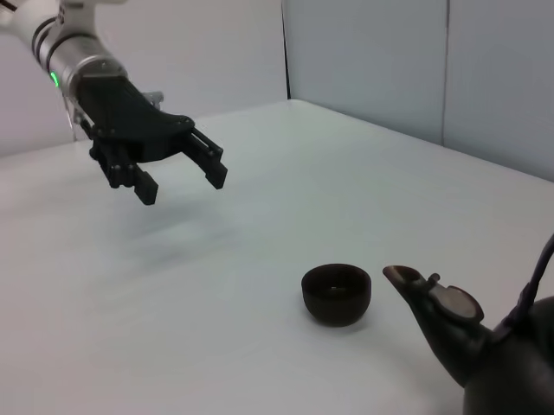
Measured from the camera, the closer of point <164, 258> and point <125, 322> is point <125, 322>.
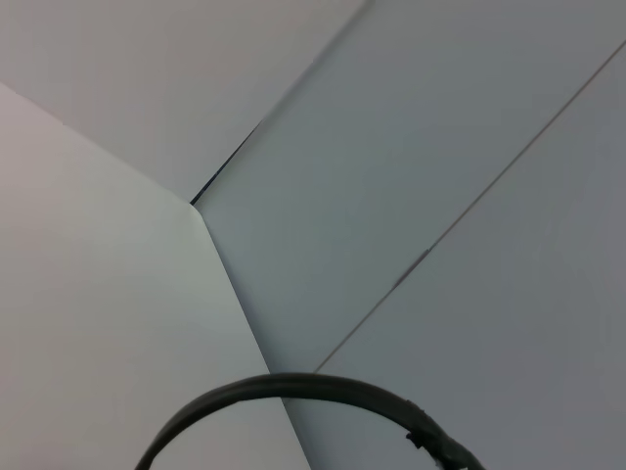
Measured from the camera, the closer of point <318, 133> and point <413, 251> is point <413, 251>.
